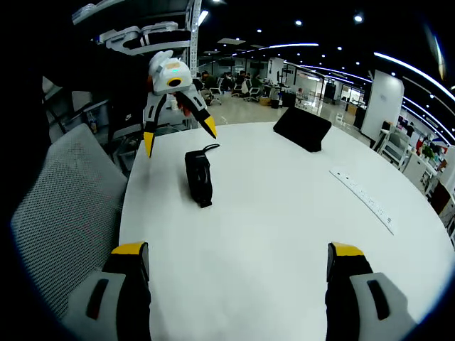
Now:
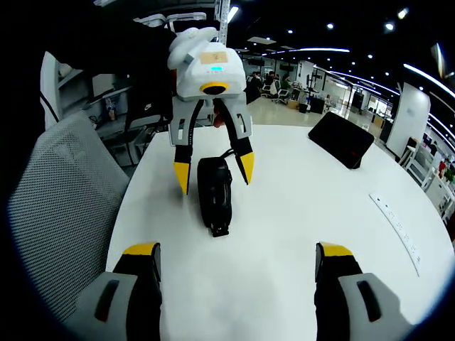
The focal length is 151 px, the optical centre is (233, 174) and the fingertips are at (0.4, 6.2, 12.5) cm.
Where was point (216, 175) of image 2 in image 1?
[198, 161]
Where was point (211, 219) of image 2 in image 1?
[198, 193]
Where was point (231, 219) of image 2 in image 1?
[212, 195]
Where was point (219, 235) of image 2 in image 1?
[204, 206]
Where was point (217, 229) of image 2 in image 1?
[202, 200]
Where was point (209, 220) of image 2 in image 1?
[196, 194]
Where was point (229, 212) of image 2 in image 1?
[210, 189]
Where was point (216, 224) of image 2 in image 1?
[201, 197]
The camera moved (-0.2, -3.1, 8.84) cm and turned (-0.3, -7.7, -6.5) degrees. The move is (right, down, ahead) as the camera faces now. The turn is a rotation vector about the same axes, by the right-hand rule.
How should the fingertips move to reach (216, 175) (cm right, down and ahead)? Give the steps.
Same point in image 1: (198, 161)
Lens distortion: too large to triangulate
Depth ≈ 19.2 cm
Right of the camera = (x - centre x) · depth / focal length = (216 - 233) · 19.2 / 151 = -2.2 cm
Down from the camera = (y - centre y) · depth / focal length = (175 - 174) · 19.2 / 151 = 0.1 cm
Offset = (right, down, depth) - fingertips = (-2.2, 0.1, 19.2) - (0.4, 6.2, 12.5) = (-2.6, -6.1, 6.7) cm
Is that point where the fingertips would close? no
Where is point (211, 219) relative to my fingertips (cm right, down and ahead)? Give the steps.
Same point in image 1: (198, 193)
Lens distortion: small
With the camera's turn undone = (198, 193) rotated by (0.3, 7.7, 6.5) degrees = (217, 189)
Disparity in y = 189 - 219 = -30 px
Pixels from centre = 189 - 174 = 15 px
Depth = (focal length · move down - pixels from centre · move ahead) / disparity = (151 · (-3.1) - 15 · 8.84) / (-30) = (-468.1 - 132.6) / (-30) = -600.7 / (-30) = 20.0 cm
Right of the camera ≈ -3.0 cm
Down from the camera ≈ 6.3 cm
Offset = (right, down, depth) - fingertips = (-3.0, 6.3, 20.0) - (0.4, 6.2, 12.5) = (-3.4, 0.1, 7.5) cm
Is that point where the fingertips would close? no
